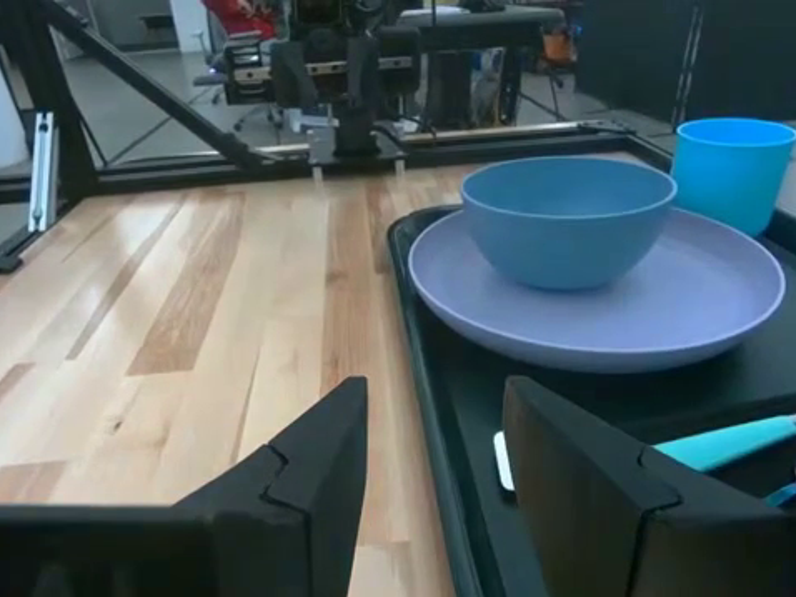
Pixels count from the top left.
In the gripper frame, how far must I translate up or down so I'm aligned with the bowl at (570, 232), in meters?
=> The gripper should go 0.021 meters down.
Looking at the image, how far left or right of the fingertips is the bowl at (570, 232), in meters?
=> That's 0.104 meters right.
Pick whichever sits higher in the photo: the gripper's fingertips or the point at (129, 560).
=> The gripper's fingertips are higher in the photo.
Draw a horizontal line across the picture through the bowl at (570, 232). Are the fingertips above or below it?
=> The fingertips appear below the bowl at (570, 232) in the picture.
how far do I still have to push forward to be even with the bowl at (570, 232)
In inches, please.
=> The bowl at (570, 232): 9.2 inches.
